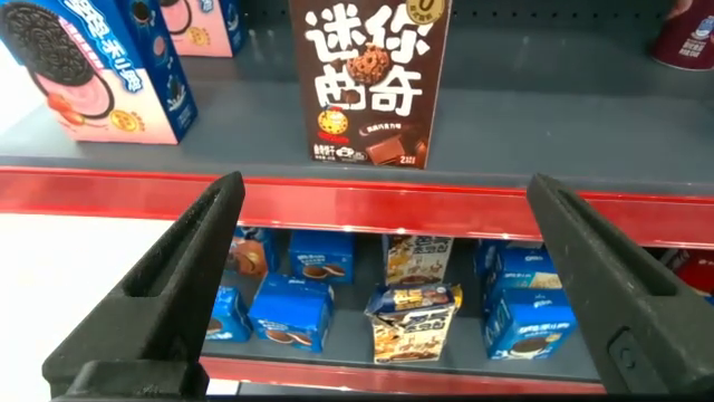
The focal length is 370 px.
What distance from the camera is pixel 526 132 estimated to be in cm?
29.0

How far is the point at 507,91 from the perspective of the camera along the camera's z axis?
33.2cm

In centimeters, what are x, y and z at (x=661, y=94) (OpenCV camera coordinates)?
(28.4, -10.3, 33.8)

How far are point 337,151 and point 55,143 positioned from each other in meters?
0.222

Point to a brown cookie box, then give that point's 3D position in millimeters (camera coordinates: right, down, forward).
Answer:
(370, 77), at (9, -79, 226)

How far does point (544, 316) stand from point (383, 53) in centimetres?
43.0

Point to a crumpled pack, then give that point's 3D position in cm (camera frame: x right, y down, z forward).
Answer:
[413,324], at (7.3, 15.6, 47.5)

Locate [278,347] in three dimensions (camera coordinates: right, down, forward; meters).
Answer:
(-0.122, 0.221, 0.562)

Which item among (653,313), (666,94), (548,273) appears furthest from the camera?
(548,273)

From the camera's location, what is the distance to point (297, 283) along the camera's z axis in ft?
1.819

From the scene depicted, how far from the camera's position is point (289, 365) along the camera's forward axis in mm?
553

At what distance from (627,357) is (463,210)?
192mm

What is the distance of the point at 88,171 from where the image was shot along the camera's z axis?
261 millimetres

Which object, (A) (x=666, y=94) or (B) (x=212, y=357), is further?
(B) (x=212, y=357)

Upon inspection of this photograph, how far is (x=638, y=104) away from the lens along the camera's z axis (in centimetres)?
32.5

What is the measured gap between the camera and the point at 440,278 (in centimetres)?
62.5

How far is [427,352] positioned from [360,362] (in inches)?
4.03

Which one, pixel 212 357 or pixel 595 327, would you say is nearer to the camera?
pixel 595 327

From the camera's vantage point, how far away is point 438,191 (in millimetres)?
262
